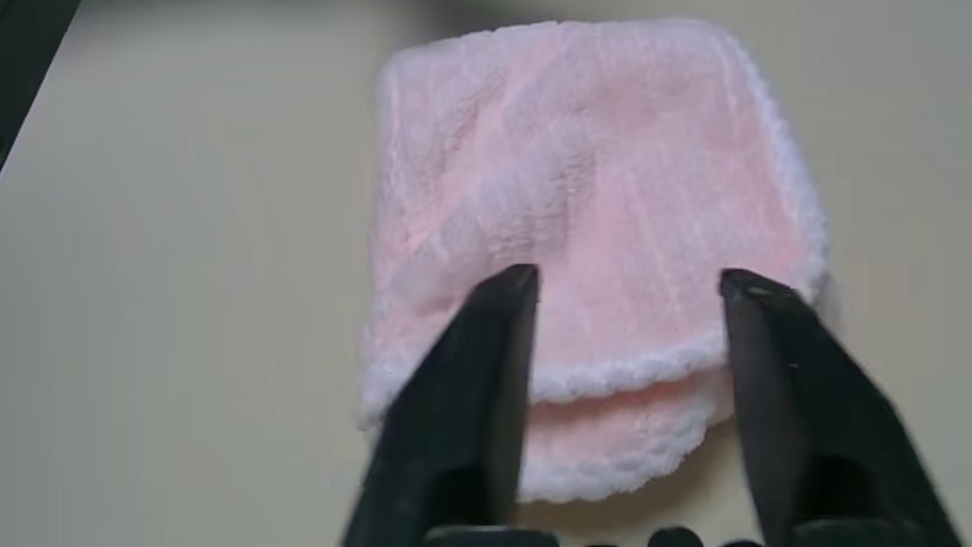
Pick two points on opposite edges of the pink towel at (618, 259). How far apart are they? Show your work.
Physical size ~ 13.9 cm
Endpoints: (373, 247), (823, 270)
Size in pixels = sqrt((823 - 373)**2 + (270 - 247)**2) = 451 px
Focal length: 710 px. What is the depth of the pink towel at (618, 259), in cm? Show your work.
Distance from the camera = focal length * physical size / size in pixels = 710 * 13.9 / 451 = 21.9 cm
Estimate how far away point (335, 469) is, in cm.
19.6
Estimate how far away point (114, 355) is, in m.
0.21
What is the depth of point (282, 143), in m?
0.29
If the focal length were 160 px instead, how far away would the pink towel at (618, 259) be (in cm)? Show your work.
Distance from the camera = focal length * physical size / size in pixels = 160 * 13.9 / 451 = 4.9 cm
